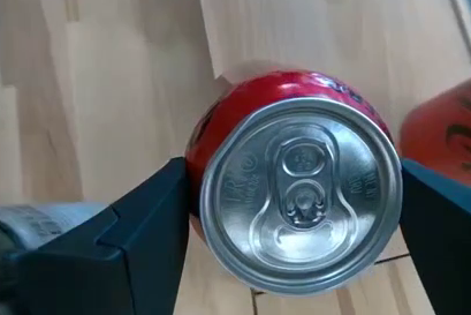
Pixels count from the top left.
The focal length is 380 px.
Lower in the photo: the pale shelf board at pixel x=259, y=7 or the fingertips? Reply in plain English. The fingertips are lower in the photo.
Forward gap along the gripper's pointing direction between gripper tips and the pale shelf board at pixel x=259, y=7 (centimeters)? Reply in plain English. Close to 19.9 centimeters.
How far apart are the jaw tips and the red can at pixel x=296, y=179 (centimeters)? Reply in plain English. Close to 1.7 centimeters.
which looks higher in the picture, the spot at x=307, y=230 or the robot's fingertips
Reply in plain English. The robot's fingertips are higher in the picture.
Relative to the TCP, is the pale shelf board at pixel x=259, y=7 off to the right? No.
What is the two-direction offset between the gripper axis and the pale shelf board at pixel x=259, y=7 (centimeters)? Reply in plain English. It's 1.6 centimeters left and 2.9 centimeters up.
